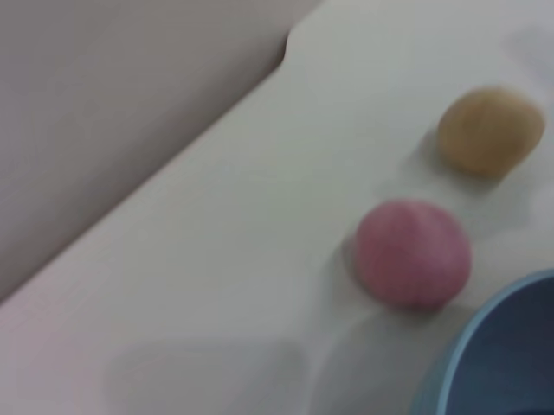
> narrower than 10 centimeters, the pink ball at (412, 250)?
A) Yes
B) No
A
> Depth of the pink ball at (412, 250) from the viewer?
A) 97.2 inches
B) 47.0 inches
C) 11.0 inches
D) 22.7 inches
C
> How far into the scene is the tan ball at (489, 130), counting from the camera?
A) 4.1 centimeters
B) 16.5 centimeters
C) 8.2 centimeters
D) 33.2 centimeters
D
